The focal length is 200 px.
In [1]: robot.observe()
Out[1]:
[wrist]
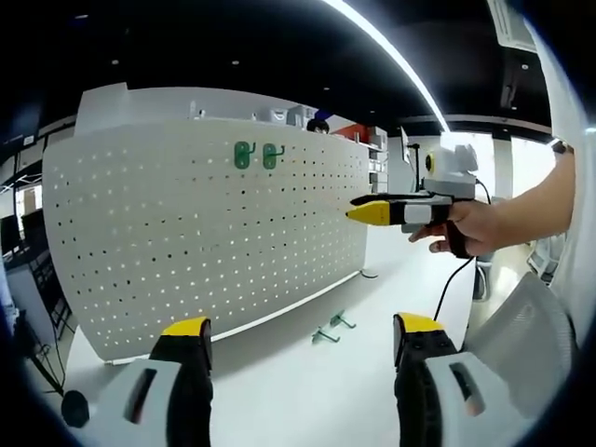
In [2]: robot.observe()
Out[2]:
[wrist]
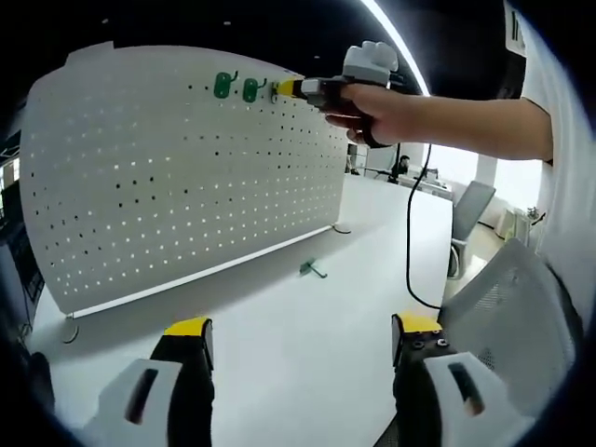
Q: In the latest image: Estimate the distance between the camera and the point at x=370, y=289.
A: About 13 inches
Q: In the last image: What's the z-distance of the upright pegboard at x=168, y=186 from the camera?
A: About 9 inches
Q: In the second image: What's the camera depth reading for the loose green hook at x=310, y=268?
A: About 15 inches
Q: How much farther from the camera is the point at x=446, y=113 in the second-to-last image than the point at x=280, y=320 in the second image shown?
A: 113 inches
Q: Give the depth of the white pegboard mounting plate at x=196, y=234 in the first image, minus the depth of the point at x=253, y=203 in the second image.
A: -4 inches
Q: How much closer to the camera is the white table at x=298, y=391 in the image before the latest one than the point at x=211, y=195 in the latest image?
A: 3 inches
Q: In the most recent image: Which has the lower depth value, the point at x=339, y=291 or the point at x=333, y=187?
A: The point at x=339, y=291
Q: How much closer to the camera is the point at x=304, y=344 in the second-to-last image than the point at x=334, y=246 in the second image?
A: 7 inches
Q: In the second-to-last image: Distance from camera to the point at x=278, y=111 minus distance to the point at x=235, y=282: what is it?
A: About 83 inches
